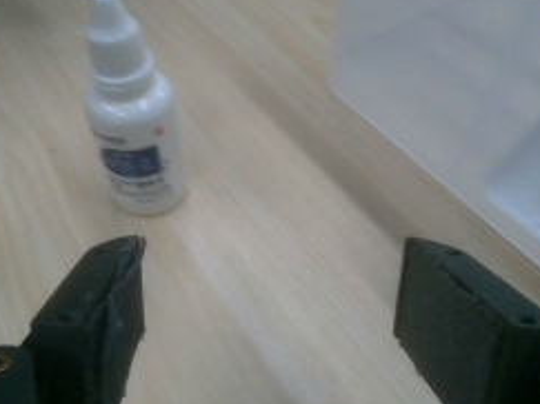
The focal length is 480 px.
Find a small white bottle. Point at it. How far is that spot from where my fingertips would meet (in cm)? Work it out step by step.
Where the fingertips would meet: at (263, 265), depth ≈ 11.2 cm
Small white bottle: at (130, 98), depth ≈ 15.2 cm
Forward = object depth - fingertip depth = 15.2 - 11.2 = 4.0 cm
Right of the fingertips ≈ -3.9 cm
Down from the fingertips ≈ -5.0 cm
Distance = √(forward² + right² + down²) = √(4.0² + (-3.9)² + (-5.0)²) = 7.5 cm
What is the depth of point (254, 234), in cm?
18.8
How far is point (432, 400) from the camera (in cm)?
15.0
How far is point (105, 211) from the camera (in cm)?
19.7
